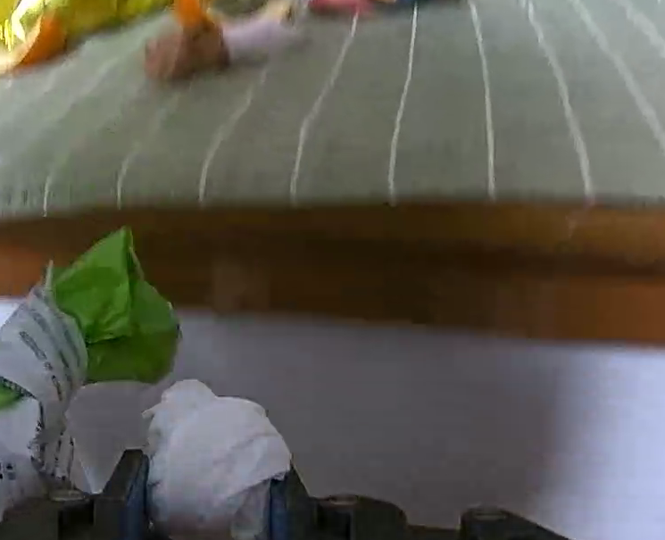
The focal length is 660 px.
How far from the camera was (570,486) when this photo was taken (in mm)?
325

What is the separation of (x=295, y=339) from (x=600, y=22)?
0.22m

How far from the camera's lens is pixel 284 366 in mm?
308

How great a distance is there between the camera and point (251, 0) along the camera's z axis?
0.32 metres

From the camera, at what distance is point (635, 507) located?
12.87 inches

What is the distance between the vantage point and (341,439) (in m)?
0.34

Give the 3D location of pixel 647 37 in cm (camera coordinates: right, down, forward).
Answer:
(15.7, -11.1, 28.5)

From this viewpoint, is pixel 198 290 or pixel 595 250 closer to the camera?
pixel 595 250

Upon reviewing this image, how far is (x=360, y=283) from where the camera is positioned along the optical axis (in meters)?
0.23

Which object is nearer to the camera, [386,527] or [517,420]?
[386,527]

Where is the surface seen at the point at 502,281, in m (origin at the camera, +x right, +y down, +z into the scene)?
(0.057, 0.003, 0.216)

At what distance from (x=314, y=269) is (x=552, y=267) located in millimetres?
80

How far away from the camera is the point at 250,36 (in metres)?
0.29

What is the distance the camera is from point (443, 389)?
0.30m

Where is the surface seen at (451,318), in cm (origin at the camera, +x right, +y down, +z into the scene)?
(4.4, 1.7, 24.1)

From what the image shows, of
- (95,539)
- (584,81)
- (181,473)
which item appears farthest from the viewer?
(584,81)

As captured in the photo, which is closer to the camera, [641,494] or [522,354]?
[522,354]

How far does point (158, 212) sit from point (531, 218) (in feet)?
0.38

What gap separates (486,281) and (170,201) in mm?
106

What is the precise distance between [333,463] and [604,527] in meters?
0.17

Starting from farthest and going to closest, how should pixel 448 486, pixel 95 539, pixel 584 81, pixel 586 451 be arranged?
pixel 448 486
pixel 586 451
pixel 584 81
pixel 95 539

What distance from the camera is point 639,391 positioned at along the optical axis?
0.902 ft

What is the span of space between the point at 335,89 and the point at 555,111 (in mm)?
83
